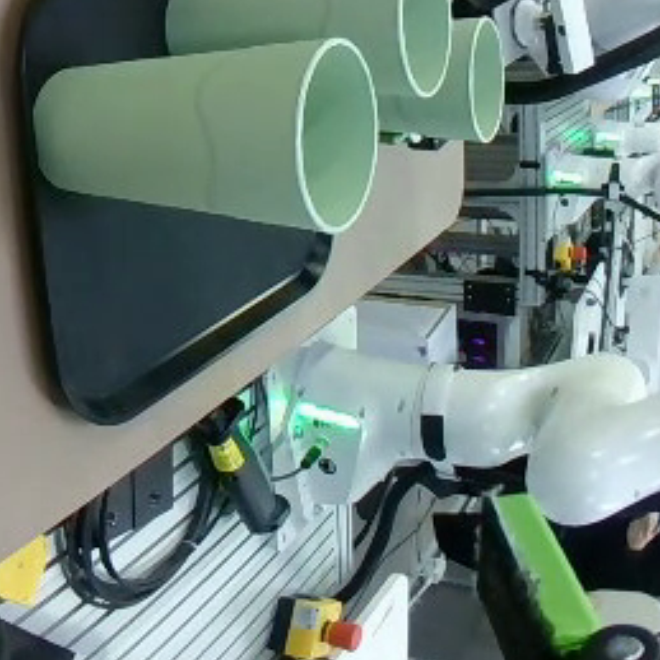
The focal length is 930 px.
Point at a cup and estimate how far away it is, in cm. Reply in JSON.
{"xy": [383, 1], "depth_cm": 47.1}
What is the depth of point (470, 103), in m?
0.584
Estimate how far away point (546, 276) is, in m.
2.574
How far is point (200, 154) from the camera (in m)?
0.402
